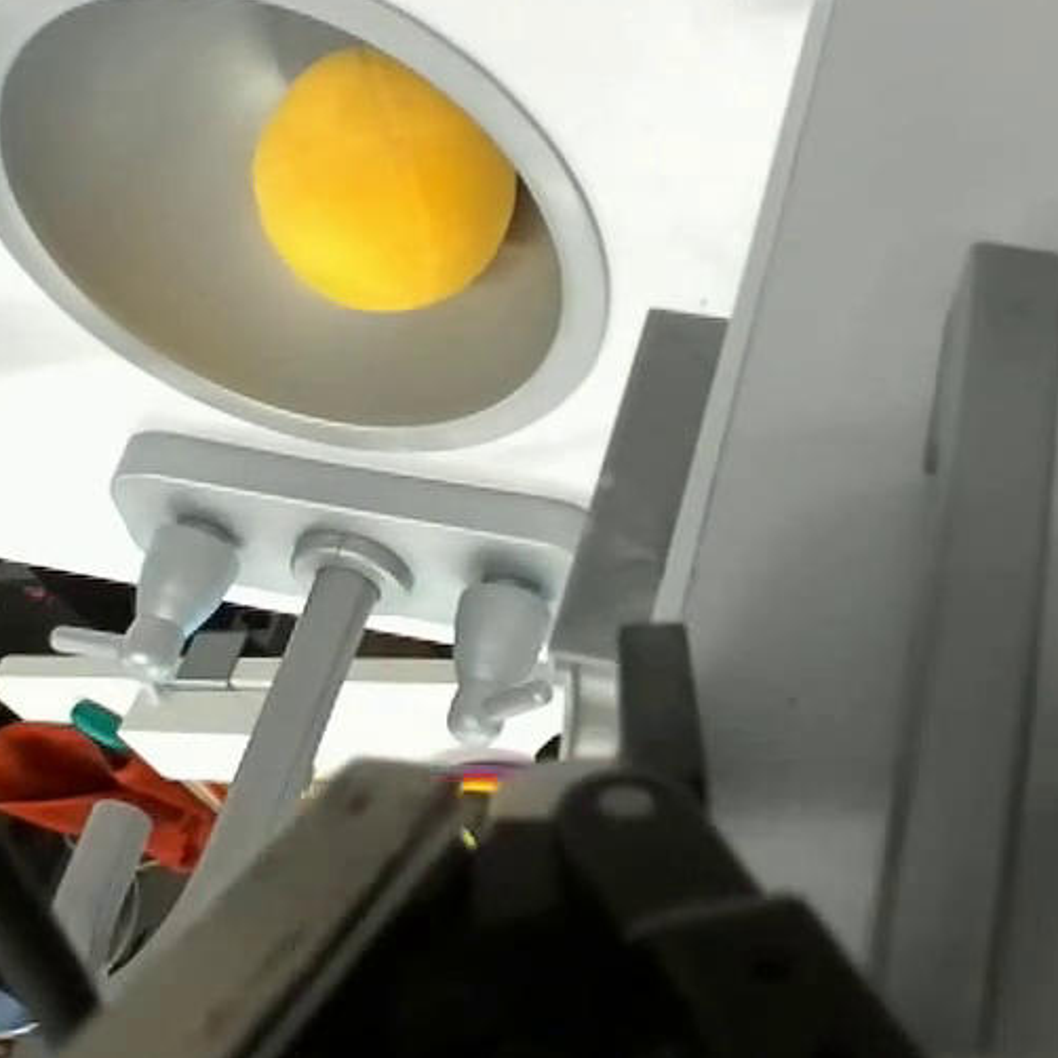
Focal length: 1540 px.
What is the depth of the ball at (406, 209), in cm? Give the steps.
True span ≈ 6.4 cm
Edge pixels: (268, 121), (491, 264)
Span in pixels = √((491 - 268)² + (264 - 121)²) = 265 px
Distance = focal length × true span / span in pixels = 1540 × 6.4 / 265 = 37.2 cm
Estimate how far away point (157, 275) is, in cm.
41.7
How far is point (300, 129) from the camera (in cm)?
37.4
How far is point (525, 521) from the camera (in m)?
0.448
